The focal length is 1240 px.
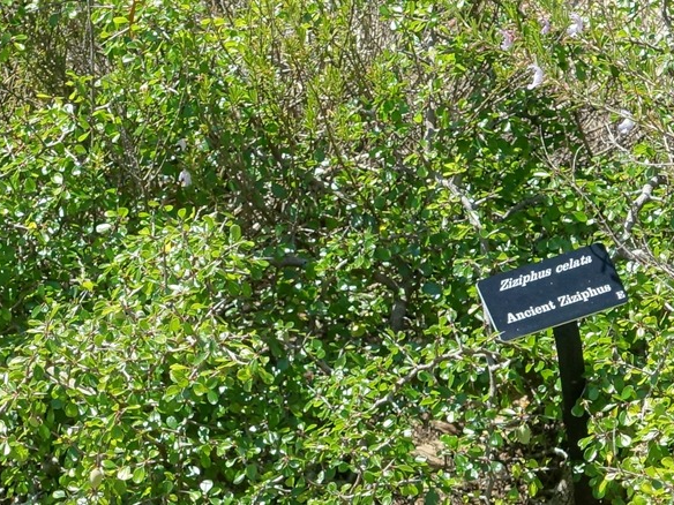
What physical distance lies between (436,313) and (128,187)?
1068mm

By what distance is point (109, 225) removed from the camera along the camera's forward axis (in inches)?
144

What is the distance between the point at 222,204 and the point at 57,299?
2.13 feet

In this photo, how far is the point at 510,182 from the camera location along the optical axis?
3.85 metres

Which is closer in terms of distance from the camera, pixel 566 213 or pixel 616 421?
pixel 616 421

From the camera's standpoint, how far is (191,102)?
3.67m

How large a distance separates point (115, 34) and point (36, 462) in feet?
4.22

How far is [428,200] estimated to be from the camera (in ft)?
12.5

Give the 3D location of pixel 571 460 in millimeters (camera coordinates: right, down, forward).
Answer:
(640, 568, 3396)

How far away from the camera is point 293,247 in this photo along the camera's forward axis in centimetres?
379

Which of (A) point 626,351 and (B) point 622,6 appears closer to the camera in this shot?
(A) point 626,351

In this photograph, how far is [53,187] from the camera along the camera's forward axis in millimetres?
3717

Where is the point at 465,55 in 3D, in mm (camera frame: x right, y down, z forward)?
(381, -582, 3683)

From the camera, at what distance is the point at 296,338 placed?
11.9ft

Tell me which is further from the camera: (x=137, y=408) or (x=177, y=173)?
(x=177, y=173)

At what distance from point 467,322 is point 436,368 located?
0.24 m

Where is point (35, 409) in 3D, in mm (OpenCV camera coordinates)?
(-775, 404, 3190)

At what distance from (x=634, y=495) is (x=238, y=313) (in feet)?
4.40

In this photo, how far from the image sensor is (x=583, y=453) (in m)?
3.32

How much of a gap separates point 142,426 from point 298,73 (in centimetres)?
123

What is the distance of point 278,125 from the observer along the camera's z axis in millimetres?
3898
